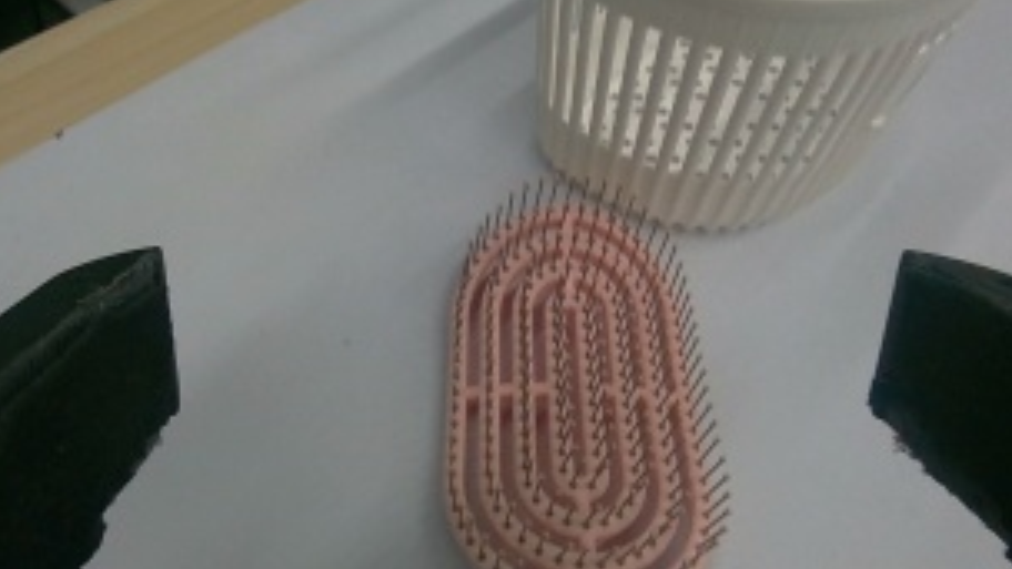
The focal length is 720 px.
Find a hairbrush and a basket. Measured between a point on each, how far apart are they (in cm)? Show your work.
Hairbrush: at (587, 404), depth ~ 20.0 cm
Basket: at (767, 41), depth ~ 17.9 cm
Offset in the image plane ~ 10.4 cm
Depth offset = 20.0 - 17.9 = 2.1 cm
Total distance = sqrt(offset in the image plane**2 + depth offset**2) = sqrt(10.4**2 + 2.1**2) = 10.6 cm
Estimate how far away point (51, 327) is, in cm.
6.6
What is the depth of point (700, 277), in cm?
24.2
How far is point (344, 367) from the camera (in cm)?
22.2
